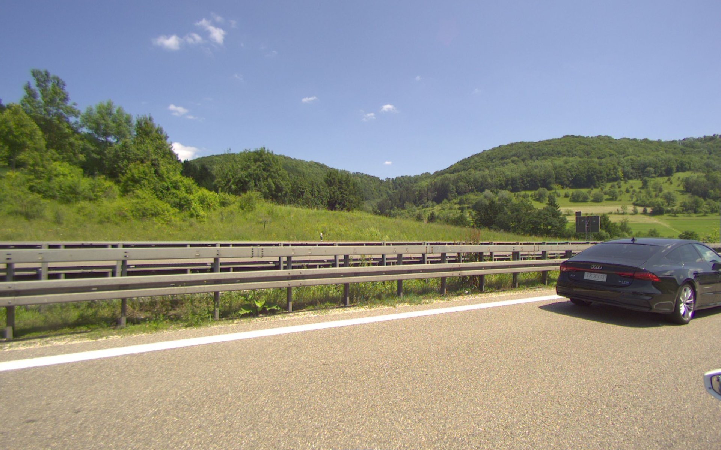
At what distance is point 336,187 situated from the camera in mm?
69647

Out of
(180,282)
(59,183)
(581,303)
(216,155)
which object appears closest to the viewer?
(180,282)

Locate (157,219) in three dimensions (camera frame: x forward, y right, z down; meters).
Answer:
(26.92, -15.01, -0.57)

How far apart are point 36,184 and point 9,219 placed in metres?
4.06

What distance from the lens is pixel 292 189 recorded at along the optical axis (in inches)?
2546

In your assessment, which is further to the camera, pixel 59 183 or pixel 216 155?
pixel 216 155

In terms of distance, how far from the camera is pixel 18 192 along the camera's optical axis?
23580 millimetres

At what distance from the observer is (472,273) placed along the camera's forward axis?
32.2 ft

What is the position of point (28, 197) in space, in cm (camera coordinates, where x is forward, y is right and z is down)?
(2343, -2124, -183)

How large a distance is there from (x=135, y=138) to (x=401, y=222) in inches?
1269

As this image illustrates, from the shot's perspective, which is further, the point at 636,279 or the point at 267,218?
the point at 267,218

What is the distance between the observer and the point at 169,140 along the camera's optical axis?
4632 centimetres

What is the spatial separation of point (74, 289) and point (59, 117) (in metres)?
49.6

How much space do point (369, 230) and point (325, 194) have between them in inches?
1344

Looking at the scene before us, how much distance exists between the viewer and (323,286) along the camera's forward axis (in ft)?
26.2

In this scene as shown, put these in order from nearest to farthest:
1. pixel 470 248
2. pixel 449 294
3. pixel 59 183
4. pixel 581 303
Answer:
pixel 581 303 → pixel 449 294 → pixel 470 248 → pixel 59 183

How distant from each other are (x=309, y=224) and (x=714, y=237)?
86.8ft

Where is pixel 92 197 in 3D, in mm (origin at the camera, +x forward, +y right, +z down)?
(27934, -20440, -2209)

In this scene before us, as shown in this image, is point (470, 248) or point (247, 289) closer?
point (247, 289)

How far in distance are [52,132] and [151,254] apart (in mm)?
51160

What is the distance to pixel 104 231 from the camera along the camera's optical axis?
23951mm

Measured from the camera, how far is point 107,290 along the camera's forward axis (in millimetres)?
5294

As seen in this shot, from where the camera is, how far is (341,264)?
7.34 m
